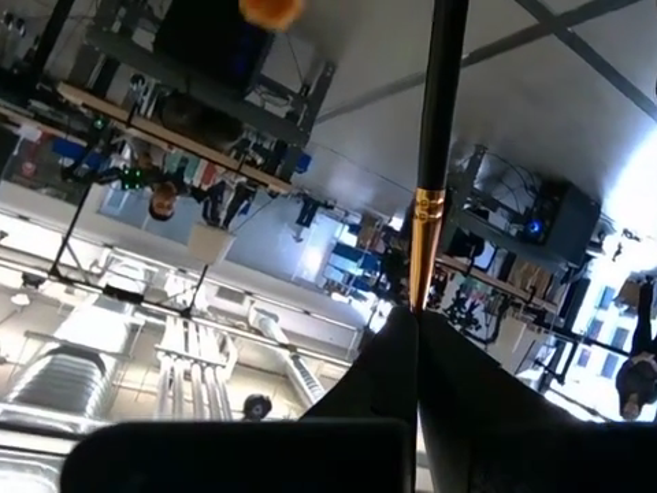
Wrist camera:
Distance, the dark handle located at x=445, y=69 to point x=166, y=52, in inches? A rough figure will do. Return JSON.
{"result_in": 95}

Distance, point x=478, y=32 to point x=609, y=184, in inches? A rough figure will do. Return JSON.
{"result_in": 62}

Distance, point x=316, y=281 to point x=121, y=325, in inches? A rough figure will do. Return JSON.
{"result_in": 88}

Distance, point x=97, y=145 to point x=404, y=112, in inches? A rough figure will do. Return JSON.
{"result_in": 76}

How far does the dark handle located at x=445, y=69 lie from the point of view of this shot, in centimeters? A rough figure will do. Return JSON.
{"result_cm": 8}

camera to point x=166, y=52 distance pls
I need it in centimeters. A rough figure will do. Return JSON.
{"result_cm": 218}

